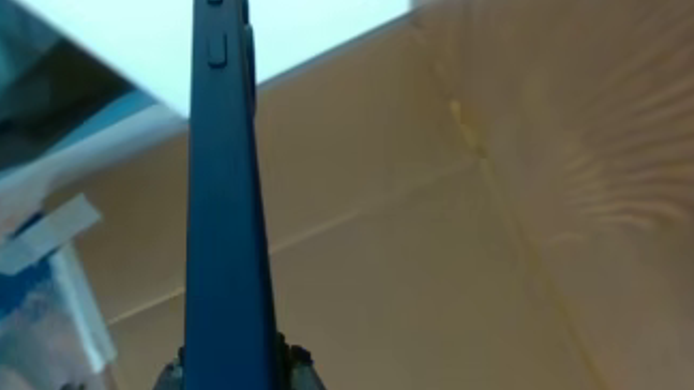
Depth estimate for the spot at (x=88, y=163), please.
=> The spot at (x=88, y=163) sits about 0.984 m away.
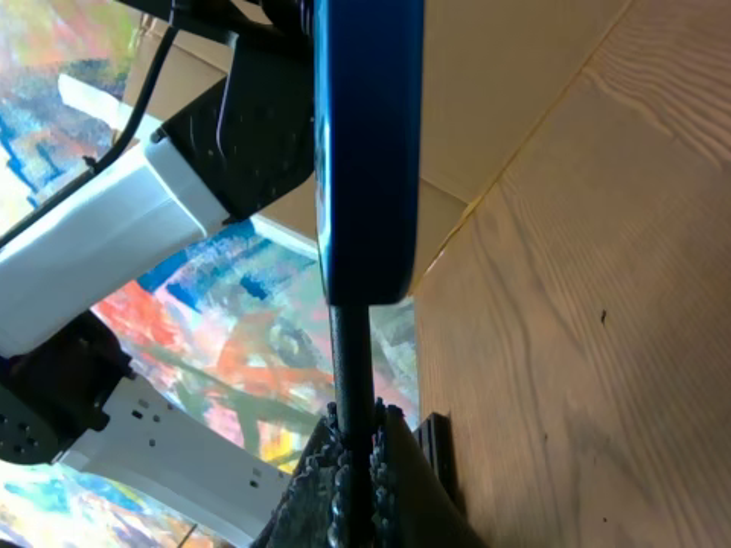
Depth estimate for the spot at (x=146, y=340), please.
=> The spot at (x=146, y=340) sits about 1.089 m away.
